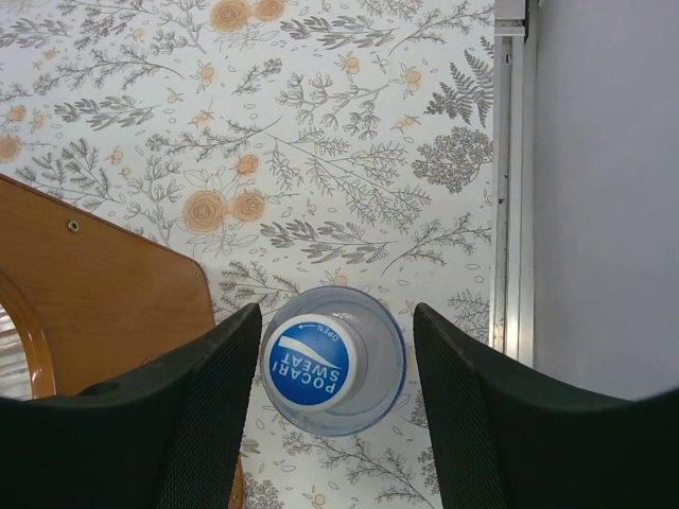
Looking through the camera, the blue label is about 12 cm away.
